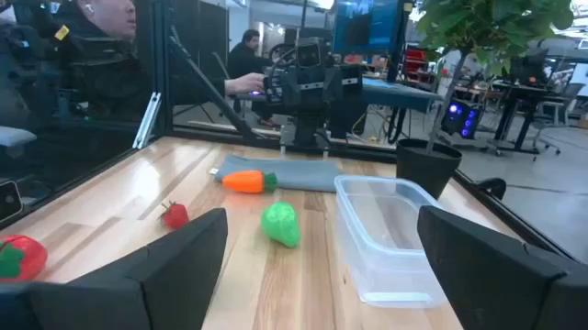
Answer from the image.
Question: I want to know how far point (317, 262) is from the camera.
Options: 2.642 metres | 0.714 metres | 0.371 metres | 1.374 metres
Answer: 0.371 metres

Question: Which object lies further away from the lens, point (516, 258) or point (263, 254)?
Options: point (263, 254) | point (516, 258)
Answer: point (263, 254)

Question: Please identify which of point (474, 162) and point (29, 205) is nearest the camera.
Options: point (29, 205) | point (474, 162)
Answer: point (29, 205)

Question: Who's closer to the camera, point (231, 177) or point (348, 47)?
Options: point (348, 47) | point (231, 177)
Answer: point (231, 177)

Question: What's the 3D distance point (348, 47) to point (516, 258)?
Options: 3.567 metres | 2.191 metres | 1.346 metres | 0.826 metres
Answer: 1.346 metres

